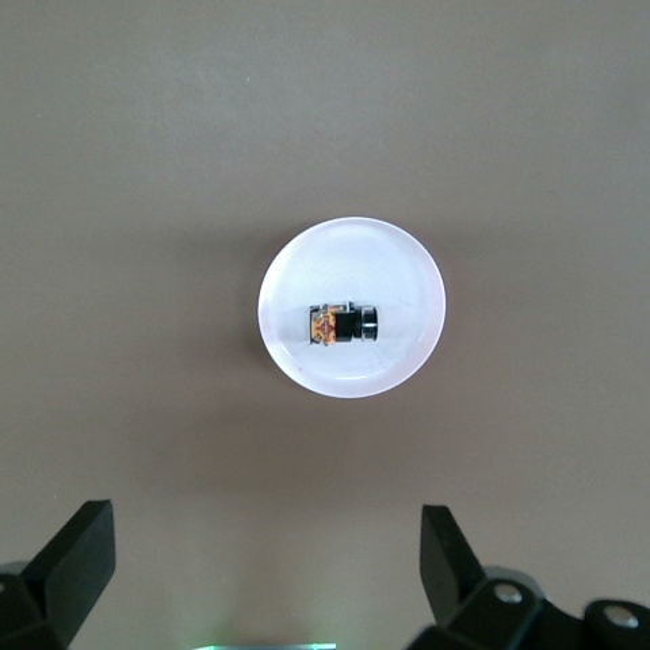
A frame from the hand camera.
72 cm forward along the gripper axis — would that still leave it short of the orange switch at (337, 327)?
Nope.
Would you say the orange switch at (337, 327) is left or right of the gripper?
Right.
